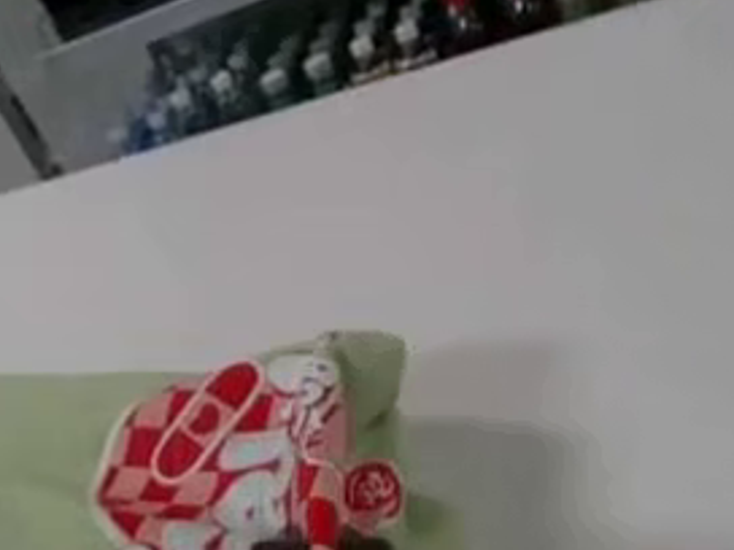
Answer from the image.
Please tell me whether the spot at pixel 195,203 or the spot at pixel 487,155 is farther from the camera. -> The spot at pixel 195,203.
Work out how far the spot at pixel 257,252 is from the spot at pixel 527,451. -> 196 millimetres.
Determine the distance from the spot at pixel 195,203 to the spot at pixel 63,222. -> 112 millimetres.
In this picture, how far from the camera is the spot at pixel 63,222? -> 552 millimetres.
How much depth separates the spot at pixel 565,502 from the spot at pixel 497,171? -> 152 millimetres.
